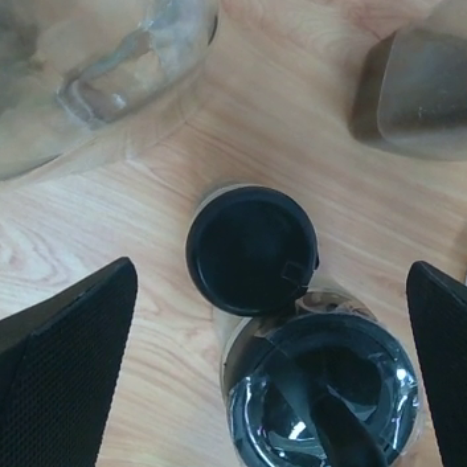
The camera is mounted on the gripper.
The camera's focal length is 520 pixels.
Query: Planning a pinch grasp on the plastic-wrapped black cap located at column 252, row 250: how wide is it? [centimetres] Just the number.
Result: 4.1
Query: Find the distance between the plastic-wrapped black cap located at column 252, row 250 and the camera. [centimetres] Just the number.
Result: 16.2
